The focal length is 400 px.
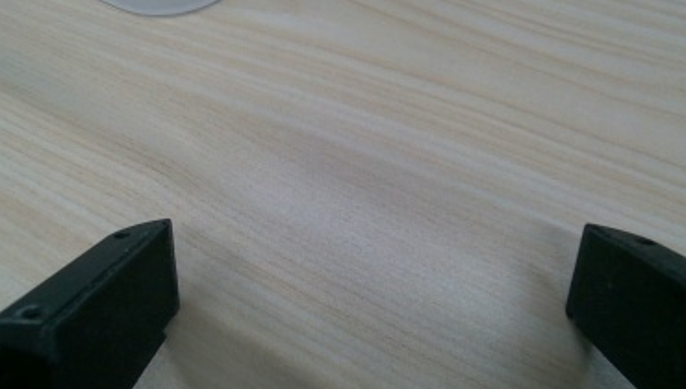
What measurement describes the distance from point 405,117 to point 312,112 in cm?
2.9

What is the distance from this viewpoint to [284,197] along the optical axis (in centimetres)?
11.4

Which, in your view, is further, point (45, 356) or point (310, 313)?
point (310, 313)

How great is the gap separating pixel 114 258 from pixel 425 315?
7.1 centimetres

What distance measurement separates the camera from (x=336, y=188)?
115 millimetres

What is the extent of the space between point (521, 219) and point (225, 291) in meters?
0.08

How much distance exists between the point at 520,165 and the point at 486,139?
0.041ft

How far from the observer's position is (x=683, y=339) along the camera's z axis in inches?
2.44

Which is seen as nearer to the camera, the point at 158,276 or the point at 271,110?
the point at 158,276

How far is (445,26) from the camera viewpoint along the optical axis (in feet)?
0.47

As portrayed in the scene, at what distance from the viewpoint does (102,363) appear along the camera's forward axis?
60mm

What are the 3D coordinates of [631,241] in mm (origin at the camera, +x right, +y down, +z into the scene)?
(53, 9, 74)

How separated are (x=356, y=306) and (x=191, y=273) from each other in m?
0.04

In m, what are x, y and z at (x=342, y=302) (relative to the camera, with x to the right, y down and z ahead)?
(0.000, 0.027, 0.101)

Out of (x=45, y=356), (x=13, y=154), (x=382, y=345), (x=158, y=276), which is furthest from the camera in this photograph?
(x=13, y=154)

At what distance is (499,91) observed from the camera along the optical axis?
13.2 cm

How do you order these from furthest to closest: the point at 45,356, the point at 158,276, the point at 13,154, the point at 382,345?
the point at 13,154 → the point at 382,345 → the point at 158,276 → the point at 45,356

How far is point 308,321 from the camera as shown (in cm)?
9.9

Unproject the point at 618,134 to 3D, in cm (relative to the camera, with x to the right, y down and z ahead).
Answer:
(8.4, -1.8, 12.5)

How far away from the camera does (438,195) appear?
11.5 cm

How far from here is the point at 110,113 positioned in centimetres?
12.5

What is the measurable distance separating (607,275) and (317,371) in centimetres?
6.4

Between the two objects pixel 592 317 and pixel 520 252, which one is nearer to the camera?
pixel 592 317
